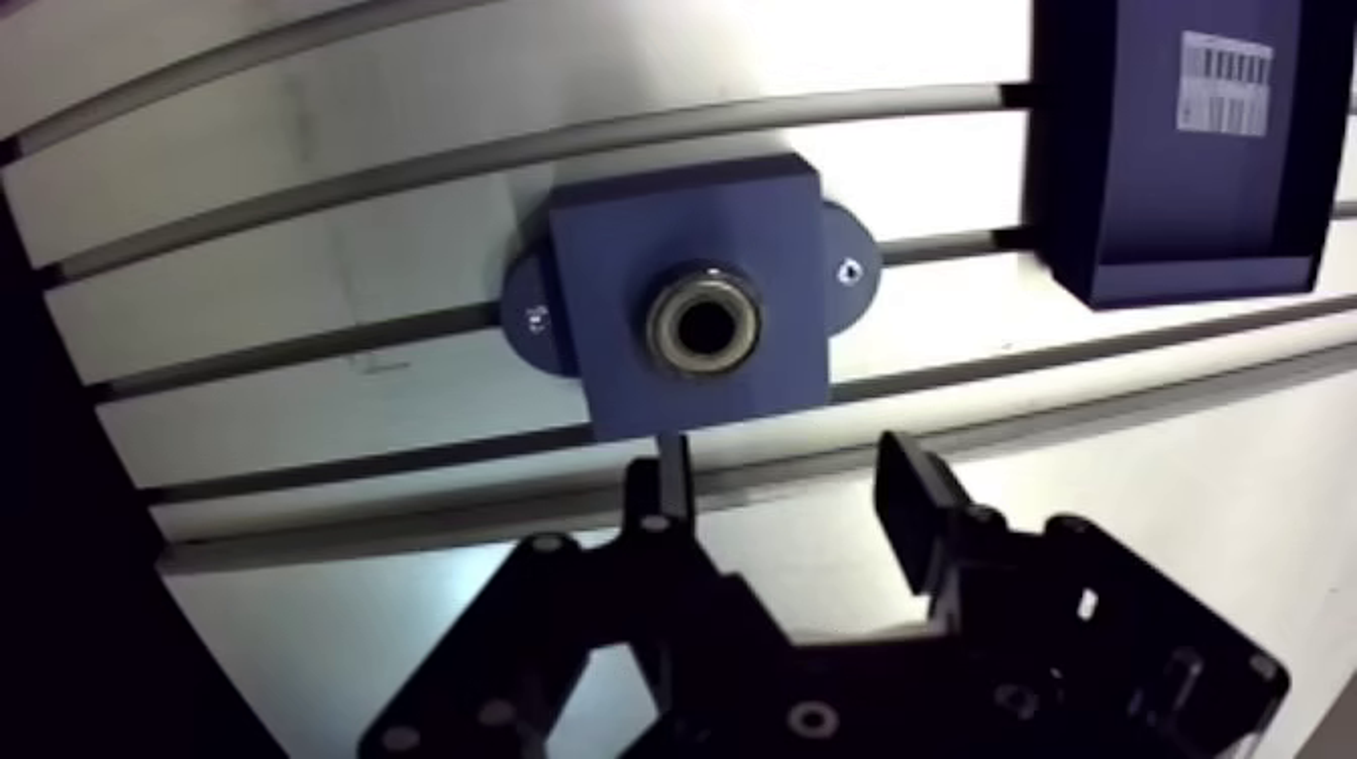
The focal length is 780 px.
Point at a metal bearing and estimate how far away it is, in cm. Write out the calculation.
Location: (703, 319)
Edges: (647, 321), (760, 321)
Apparent size = 760 - 647 = 113 px
Physical size ~ 3.2 cm
Depth = focal length * physical size / apparent size = 780 * 3.2 / 113 = 22.1 cm
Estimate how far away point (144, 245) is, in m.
0.224
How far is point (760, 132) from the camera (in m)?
0.220
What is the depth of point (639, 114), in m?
0.214
